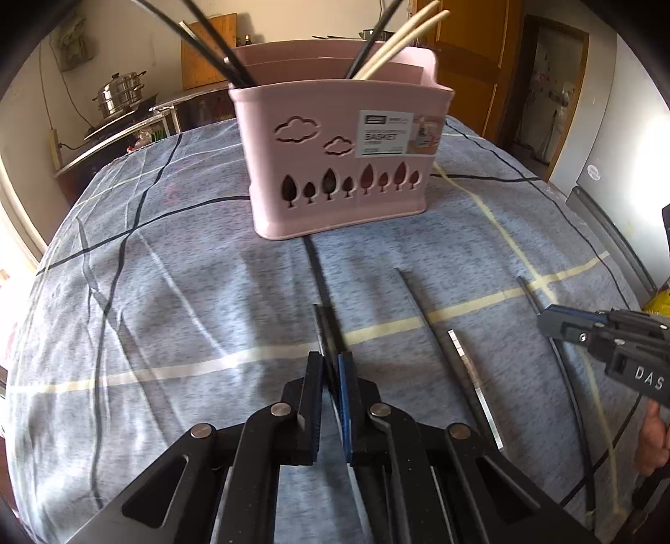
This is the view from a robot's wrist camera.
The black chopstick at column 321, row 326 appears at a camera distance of six inches.
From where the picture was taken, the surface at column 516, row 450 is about four inches away.
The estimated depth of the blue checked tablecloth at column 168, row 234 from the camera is seven inches.
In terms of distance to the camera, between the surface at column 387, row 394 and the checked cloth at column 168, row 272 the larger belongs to the checked cloth at column 168, row 272.
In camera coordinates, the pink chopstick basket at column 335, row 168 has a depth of six inches.
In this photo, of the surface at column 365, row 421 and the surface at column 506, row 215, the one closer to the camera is the surface at column 365, row 421.
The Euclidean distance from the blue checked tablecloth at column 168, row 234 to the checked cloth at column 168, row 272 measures two inches.
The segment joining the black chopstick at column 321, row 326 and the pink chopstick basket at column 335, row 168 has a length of four inches.
